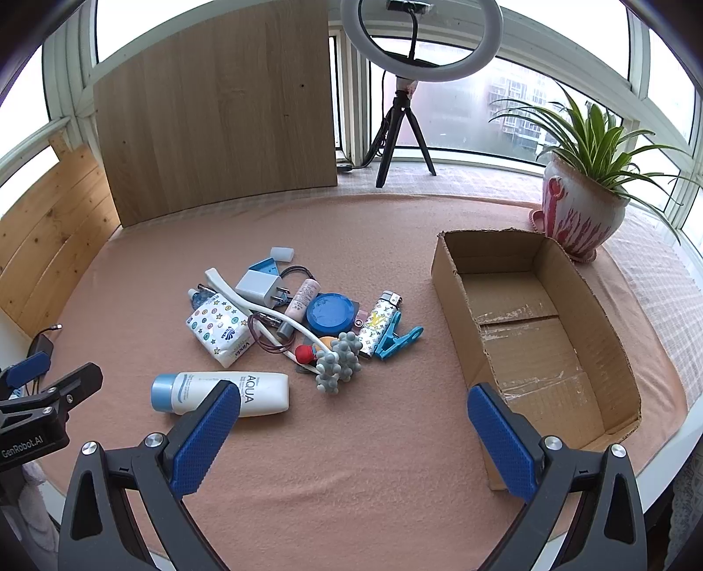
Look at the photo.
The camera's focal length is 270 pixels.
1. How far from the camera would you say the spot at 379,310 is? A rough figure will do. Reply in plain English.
Depth: 281 millimetres.
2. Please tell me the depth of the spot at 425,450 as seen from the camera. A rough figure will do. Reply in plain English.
The spot at 425,450 sits about 197 millimetres away.
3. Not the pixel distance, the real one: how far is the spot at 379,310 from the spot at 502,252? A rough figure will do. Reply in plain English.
They're about 174 millimetres apart.
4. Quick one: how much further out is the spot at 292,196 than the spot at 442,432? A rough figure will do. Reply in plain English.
Estimated 261 millimetres.
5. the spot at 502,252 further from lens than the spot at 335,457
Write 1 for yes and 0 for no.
1
